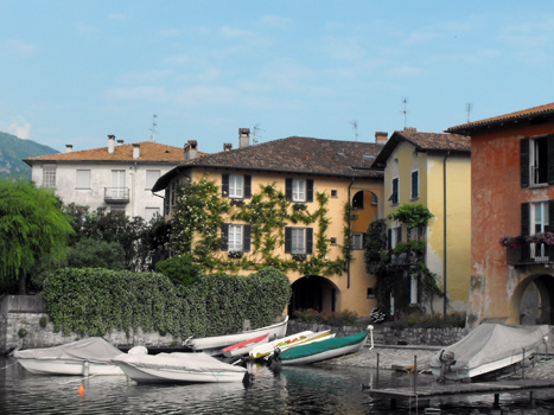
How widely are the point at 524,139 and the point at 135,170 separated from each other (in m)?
43.0

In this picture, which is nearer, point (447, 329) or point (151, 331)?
point (447, 329)

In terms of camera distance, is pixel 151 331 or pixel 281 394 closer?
pixel 281 394

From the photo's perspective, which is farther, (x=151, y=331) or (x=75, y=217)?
(x=75, y=217)

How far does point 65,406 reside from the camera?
2662cm

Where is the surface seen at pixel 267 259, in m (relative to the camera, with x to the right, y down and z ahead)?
(-0.60, 3.23, 55.09)

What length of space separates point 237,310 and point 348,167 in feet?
41.5

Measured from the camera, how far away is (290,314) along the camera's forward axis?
59.0 m

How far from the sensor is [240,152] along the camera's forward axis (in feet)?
186

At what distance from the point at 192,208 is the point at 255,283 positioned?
5981mm

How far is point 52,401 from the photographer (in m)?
27.9

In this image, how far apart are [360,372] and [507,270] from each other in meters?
7.76

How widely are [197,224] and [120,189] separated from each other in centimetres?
2204

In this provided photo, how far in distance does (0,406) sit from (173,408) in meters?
5.35

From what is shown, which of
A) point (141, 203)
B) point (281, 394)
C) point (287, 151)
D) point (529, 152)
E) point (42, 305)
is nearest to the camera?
point (281, 394)

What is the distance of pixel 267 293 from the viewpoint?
53.4 metres

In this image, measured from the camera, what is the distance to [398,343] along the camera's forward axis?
42770 mm

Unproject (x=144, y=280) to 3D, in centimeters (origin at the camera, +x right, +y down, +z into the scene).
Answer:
(-754, 414, 4991)

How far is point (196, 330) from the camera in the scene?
169ft

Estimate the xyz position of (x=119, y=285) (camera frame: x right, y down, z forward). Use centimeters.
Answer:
(-879, 433, 4900)

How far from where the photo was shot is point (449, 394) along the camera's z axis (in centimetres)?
2520

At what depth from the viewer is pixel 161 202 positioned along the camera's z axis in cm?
7459

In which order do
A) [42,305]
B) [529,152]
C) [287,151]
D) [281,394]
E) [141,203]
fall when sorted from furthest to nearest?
1. [141,203]
2. [287,151]
3. [42,305]
4. [529,152]
5. [281,394]
